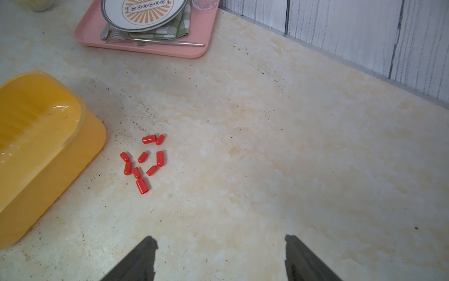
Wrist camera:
* **the green checked cloth at (x=176, y=29) position wrt fingertips:** 10 cm left; 15 cm up; 35 cm forward
* **fingertips to the shallow yellow plastic storage box at (x=52, y=134):** 36 cm
